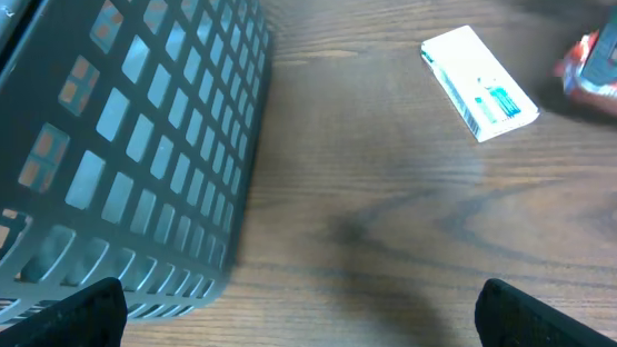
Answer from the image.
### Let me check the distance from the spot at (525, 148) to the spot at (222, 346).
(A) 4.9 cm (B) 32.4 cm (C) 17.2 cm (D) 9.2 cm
(B)

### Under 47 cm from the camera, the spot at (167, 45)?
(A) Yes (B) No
(A)

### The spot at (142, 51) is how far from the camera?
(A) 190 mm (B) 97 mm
(A)

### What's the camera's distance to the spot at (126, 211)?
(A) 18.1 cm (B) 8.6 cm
(A)

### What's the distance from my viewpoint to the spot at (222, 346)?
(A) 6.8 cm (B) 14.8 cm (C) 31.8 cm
(C)

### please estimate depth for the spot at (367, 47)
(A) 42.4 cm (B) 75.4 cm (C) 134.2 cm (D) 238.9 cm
(A)

